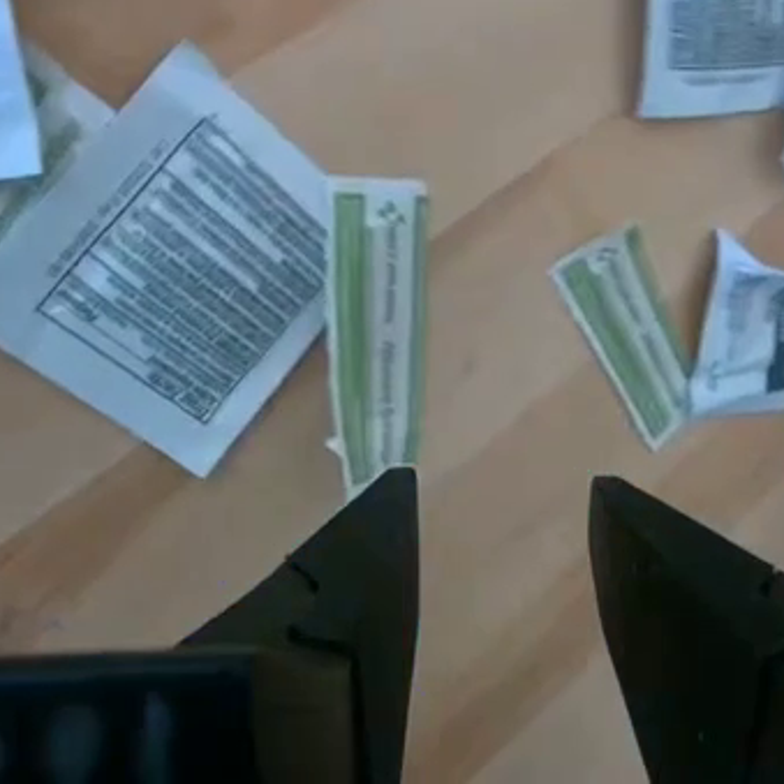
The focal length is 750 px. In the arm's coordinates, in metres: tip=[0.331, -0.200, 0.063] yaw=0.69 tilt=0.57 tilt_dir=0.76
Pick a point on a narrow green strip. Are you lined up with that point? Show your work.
Narrow green strip: at (378, 331)
Spot straight below the gripper: (362, 406)
Gap right in the picture ≈ 0.004 m
Gap up in the picture ≈ 0.015 m
Picture right, in the arm's axes = (cos(yaw), sin(yaw)) = (cos(0.69), sin(0.69)) = (0.771, 0.637)
Picture up, in the arm's axes = (-sin(yaw), cos(yaw)) = (-0.637, 0.771)
Move = gap right × picture right + gap up × picture up = 0.004 × (0.771, 0.637) + 0.015 × (-0.637, 0.771) = (-0.006, 0.014) m
Goal = tip + move = (0.331, -0.200) + (-0.006, 0.014) = (0.325, -0.186) m
Length of the move = √((-0.006)² + 0.014²) = 0.015 m
Lined up (within 0.02 m)? 0.015 < 0.02, so yes
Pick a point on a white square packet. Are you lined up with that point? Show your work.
White square packet: at (174, 253)
Spot straight below the gripper: (362, 406)
Gap right in the picture ≈ -0.032 m
Gap up in the picture ≈ 0.033 m
Picture right, in the arm's axes = (cos(yaw), sin(yaw)) = (cos(0.69), sin(0.69)) = (0.771, 0.637)
Picture up, in the arm's axes = (-sin(yaw), cos(yaw)) = (-0.637, 0.771)
Move = gap right × picture right + gap up × picture up = -0.032 × (0.771, 0.637) + 0.033 × (-0.637, 0.771) = (-0.046, 0.005) m
Goal = tip + move = (0.331, -0.200) + (-0.046, 0.005) = (0.285, -0.195) m
Length of the move = √((-0.046)² + 0.005²) = 0.046 m
Lined up (within 0.02 m)? 0.046 ≥ 0.02, so no
